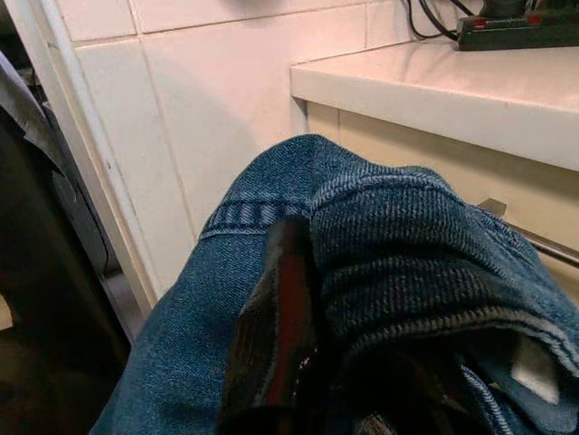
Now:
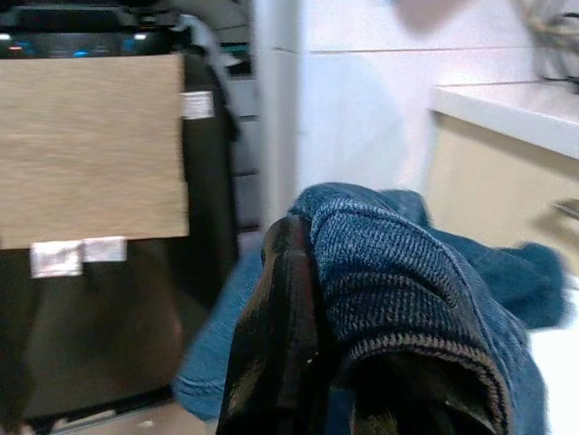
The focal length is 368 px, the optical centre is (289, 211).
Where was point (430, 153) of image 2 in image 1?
hidden
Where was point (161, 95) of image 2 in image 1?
out of view
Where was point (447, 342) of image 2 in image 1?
on the gripper
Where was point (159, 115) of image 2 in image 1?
out of view
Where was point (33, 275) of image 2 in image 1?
out of view
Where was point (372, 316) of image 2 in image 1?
on the gripper
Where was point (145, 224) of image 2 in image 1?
out of view
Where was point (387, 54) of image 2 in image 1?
[206, 30]
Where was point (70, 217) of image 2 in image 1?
out of view
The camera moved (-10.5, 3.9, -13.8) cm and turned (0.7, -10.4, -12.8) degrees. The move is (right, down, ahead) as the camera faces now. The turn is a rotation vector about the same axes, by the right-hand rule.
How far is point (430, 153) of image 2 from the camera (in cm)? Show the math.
Same point in image 1: hidden, so can't triangulate
Depth ≈ 57.2 cm
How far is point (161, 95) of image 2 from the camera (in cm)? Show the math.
Same point in image 1: out of view, so can't triangulate
Depth ≈ 54.3 cm
